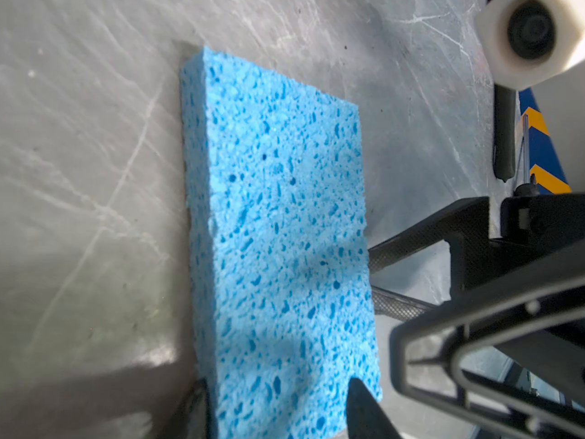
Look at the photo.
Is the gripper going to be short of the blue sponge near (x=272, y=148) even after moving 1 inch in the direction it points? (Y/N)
Y

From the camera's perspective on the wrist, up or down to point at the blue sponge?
up

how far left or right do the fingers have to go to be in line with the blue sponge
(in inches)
0.1 left

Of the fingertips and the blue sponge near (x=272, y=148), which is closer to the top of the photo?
the blue sponge near (x=272, y=148)

